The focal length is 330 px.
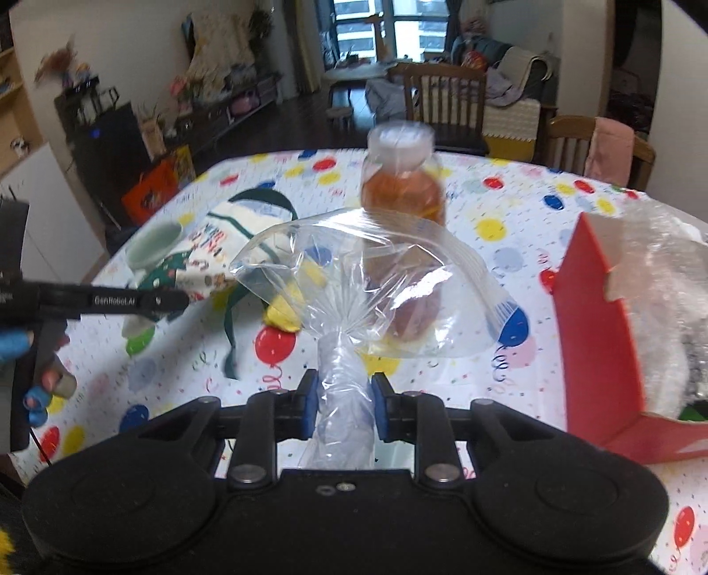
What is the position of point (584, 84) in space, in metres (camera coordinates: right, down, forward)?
(1.351, -1.248, 1.210)

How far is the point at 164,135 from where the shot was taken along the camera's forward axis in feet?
7.29

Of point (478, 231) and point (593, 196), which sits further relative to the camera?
point (593, 196)

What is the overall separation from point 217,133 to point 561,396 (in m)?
3.33

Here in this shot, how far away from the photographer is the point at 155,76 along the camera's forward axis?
2034mm

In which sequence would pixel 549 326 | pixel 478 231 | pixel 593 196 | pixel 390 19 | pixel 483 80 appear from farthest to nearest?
1. pixel 390 19
2. pixel 483 80
3. pixel 593 196
4. pixel 478 231
5. pixel 549 326

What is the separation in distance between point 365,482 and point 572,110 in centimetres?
217.8

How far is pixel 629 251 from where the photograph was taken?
19.3cm

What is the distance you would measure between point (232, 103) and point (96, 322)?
134.15 inches

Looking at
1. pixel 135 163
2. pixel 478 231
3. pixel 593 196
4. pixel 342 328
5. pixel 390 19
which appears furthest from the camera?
pixel 390 19

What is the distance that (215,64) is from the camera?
2.58 metres

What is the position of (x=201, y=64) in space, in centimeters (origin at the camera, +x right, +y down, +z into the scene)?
(-146.1, -234.7, 239.5)

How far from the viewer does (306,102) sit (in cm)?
360.2

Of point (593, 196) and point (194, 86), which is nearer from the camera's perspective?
point (593, 196)

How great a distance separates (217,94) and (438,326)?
11.988 ft

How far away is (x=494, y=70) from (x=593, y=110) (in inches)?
26.11

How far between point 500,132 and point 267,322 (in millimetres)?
1768

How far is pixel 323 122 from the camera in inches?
115.59

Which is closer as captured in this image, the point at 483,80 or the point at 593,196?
the point at 593,196

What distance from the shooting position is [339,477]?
61 mm

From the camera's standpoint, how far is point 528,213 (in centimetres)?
41.5

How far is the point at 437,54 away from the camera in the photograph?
3.26 meters

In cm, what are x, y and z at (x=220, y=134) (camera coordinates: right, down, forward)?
(-125.0, -161.9, 273.1)
